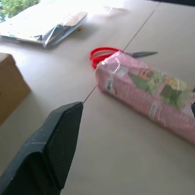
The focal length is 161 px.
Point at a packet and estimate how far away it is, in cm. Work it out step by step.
Position in the image: (153, 97)
Endpoints: (158, 124), (179, 79)
Size in pixels = sqrt((179 - 158)^2 + (124 - 79)^2) = 50 px
True size: about 7.4 cm
Depth = focal length * true size / size in pixels = 161 * 7.4 / 50 = 23.8 cm
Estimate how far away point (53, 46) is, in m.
0.415
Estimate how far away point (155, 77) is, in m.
0.244
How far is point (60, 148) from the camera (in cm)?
6.7
